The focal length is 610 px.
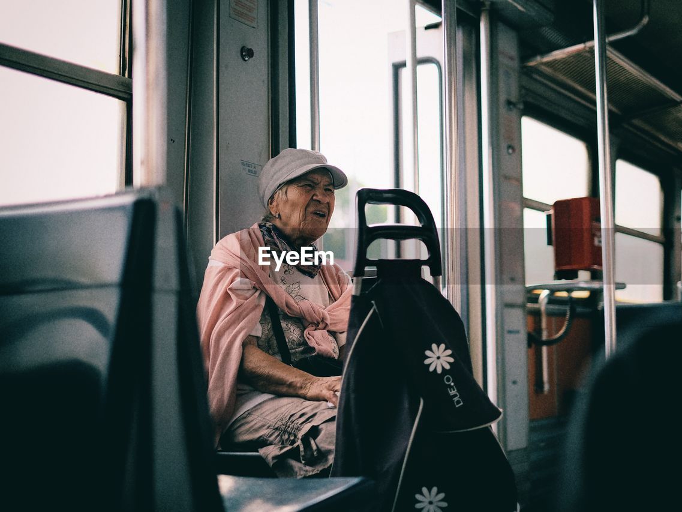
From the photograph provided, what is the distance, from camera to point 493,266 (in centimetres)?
336

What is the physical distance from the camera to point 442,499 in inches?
52.2

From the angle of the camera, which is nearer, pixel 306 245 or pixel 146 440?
pixel 146 440

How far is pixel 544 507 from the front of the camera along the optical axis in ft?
9.89

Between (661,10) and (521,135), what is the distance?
4.25 feet

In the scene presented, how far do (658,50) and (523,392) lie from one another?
9.52 ft

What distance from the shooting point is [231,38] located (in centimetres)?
210

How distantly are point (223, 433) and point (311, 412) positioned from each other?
0.26 meters

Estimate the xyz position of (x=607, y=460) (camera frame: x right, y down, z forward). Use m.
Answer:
(0.20, 0.15, 0.45)

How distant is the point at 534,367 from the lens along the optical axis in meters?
4.34

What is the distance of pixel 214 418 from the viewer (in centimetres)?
168

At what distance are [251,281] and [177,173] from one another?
1.49 feet

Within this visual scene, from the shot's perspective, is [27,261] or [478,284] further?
[478,284]

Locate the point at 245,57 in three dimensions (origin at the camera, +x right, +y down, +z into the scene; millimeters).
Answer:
(-334, -696, 2145)

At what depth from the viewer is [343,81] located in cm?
239

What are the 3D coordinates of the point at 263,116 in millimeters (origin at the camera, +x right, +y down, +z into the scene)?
(-279, -504, 2206)

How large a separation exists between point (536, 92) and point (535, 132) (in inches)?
11.2

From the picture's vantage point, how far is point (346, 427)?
1.33 m

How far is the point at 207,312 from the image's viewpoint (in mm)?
1739

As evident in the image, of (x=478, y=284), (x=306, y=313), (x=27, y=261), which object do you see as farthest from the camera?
(x=478, y=284)

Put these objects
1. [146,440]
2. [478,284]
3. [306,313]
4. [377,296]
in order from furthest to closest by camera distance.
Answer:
[478,284], [306,313], [377,296], [146,440]

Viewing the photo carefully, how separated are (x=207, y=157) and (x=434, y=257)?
846 mm

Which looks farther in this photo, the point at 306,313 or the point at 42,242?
the point at 306,313
